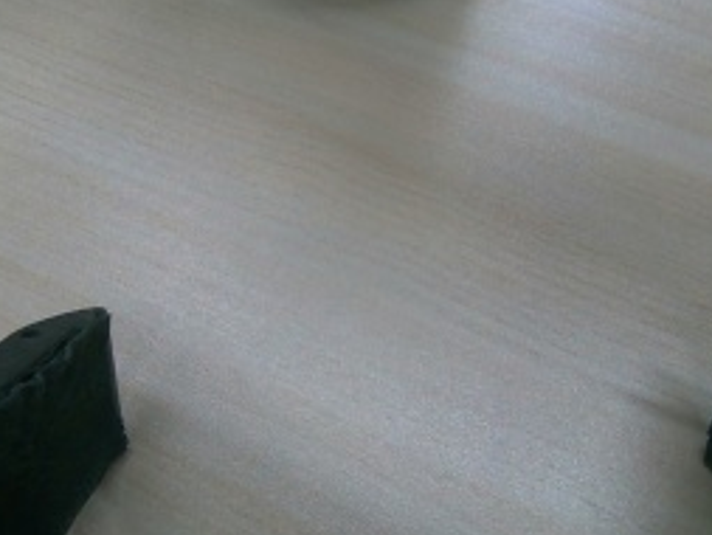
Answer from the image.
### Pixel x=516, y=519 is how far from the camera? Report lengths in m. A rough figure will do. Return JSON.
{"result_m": 0.09}

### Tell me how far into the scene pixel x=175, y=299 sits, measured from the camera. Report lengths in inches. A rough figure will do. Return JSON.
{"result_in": 4}

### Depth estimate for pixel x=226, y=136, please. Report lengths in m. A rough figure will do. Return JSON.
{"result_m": 0.13}

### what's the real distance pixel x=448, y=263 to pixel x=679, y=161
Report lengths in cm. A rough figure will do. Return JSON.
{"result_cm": 5}

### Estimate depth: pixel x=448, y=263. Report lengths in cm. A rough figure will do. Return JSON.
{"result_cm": 11}

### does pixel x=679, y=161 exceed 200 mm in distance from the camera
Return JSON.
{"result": false}

